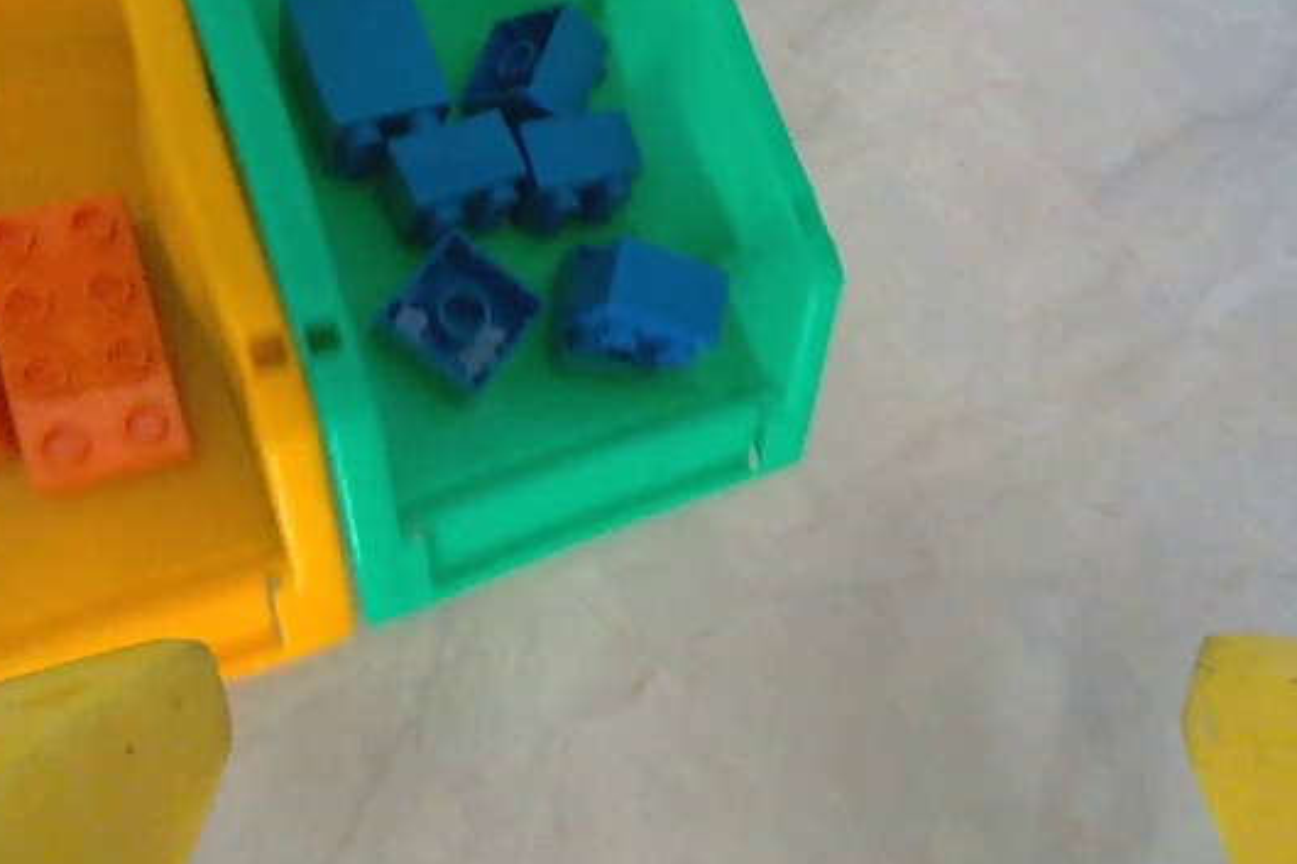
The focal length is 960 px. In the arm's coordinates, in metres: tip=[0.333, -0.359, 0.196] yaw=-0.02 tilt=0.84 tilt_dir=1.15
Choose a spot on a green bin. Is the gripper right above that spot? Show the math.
Green bin: at (737, 104)
Where the gripper would land: (424, 650)
Gap right in the image ≈ 0.052 m
Gap up in the image ≈ 0.125 m
Image right, in the arm's axes = (cos(yaw), sin(yaw)) = (cos(-0.02), sin(-0.02)) = (1.000, -0.020)
Image up, in the arm's axes = (-sin(yaw), cos(yaw)) = (0.020, 1.000)
Move = gap right · image right + gap up · image up = 0.052 · (1.000, -0.020) + 0.125 · (0.020, 1.000) = (0.054, 0.124) m
Goal = tip + move = (0.333, -0.359) + (0.054, 0.124) = (0.387, -0.235) m
Length of the move = √(0.054² + 0.124²) = 0.135 m
Lined up (within 0.02 m)? 0.135 ≥ 0.02, so no
